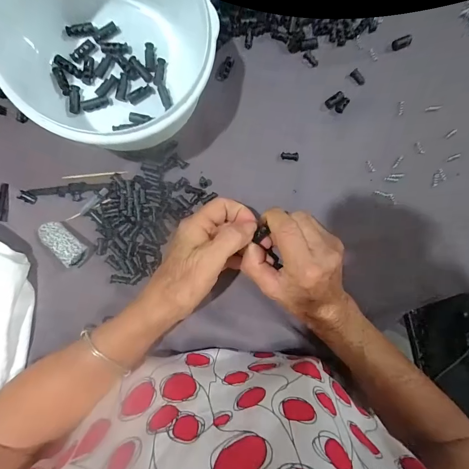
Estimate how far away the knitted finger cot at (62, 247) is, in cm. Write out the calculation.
Edges: (43, 223), (81, 262)
Real size ≈ 5.0 cm
Apparent size = √((81 - 43)² + (262 - 223)²) = 54 px
Focal length ≈ 300 px
Distance from the camera = focal length · real size / apparent size = 300 · 5.0 / 54 = 27.8 cm
